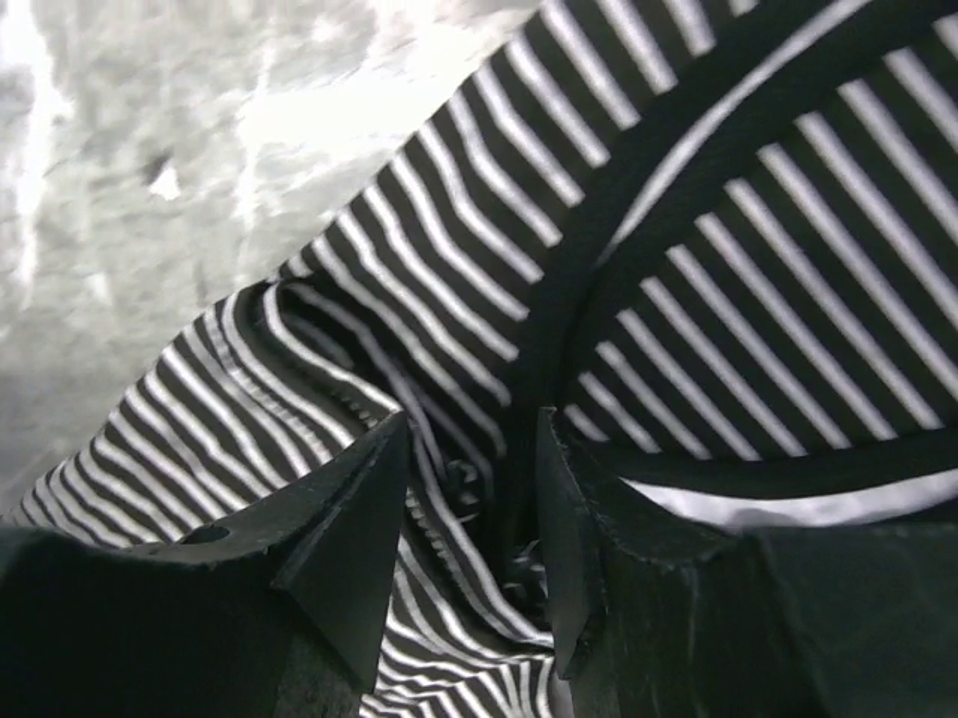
fingertips to the striped cloth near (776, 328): 78 mm
